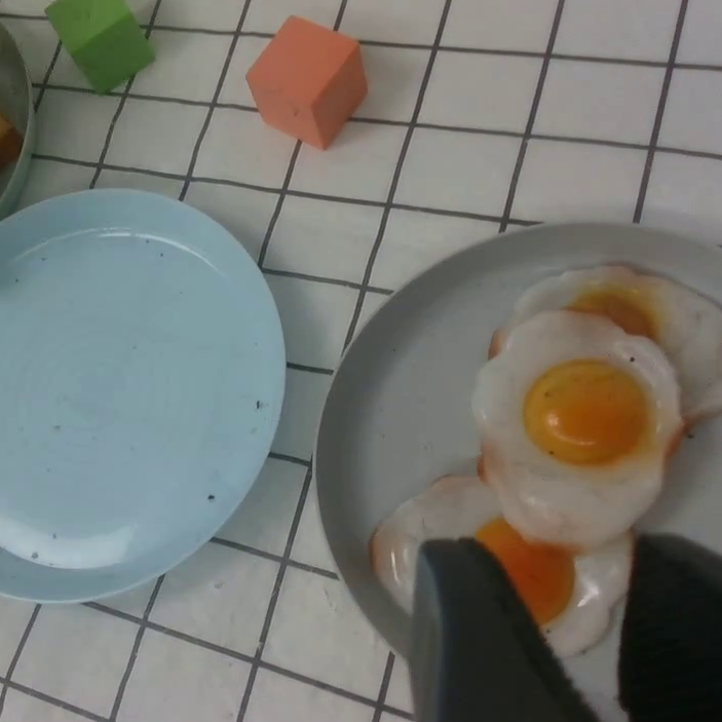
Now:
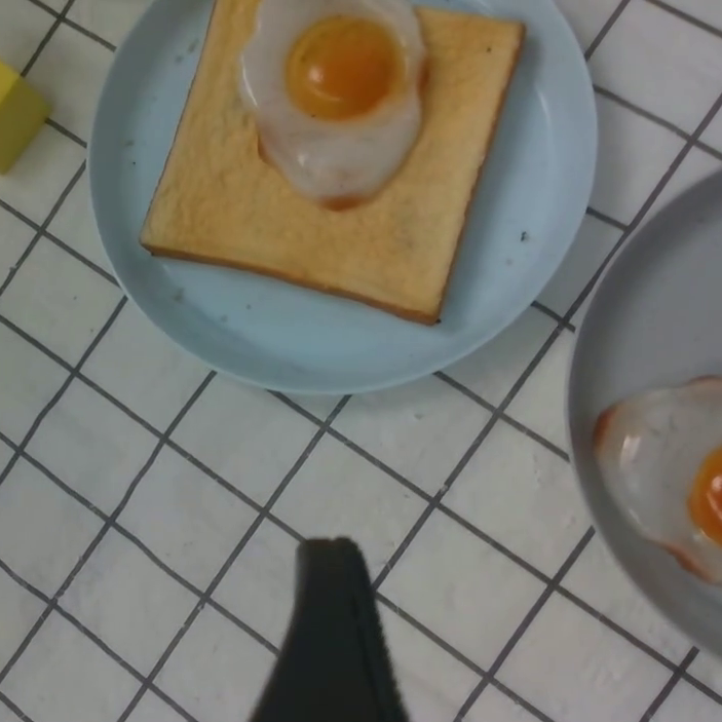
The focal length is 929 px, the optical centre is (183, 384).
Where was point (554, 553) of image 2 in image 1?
[370, 675]
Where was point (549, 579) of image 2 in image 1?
[375, 702]
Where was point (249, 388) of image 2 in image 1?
[70, 608]
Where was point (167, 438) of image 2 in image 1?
[9, 680]
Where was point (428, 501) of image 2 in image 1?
[250, 662]
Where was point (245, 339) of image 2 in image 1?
[58, 566]
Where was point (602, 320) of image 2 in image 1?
[334, 453]
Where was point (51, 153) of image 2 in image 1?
out of view
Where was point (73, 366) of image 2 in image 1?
out of view
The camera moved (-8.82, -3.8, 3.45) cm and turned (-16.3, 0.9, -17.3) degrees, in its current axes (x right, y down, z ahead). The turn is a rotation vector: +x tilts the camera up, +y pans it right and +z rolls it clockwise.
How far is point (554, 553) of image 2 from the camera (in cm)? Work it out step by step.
Match in image 1: (370, 675)
Lens distortion: small
Without the rotation = (370, 675) rotated by (16.3, -0.9, 17.3) degrees = (294, 442)
Disparity in x = 294 - 554 = -260 px
Pixels from centre = 294 - 183 = 111 px
Depth = (focal length * move right - pixels from centre * move ahead) / disparity = (929 * (-8.82) - 111 * 3.45) / (-260) = (-8193.78 - 382.95) / (-260) = -8576.73 / (-260) = 33.0 cm
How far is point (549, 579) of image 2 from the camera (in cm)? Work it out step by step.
Match in image 1: (375, 702)
Lens distortion: small
Without the rotation = (375, 702) rotated by (16.3, -0.9, 17.3) degrees = (290, 467)
Disparity in x = 290 - 549 = -259 px
Pixels from centre = 290 - 183 = 107 px
Depth = (focal length * move right - pixels from centre * move ahead) / disparity = (929 * (-8.82) - 107 * 3.45) / (-259) = (-8193.78 - 369.15) / (-259) = -8562.93 / (-259) = 33.1 cm
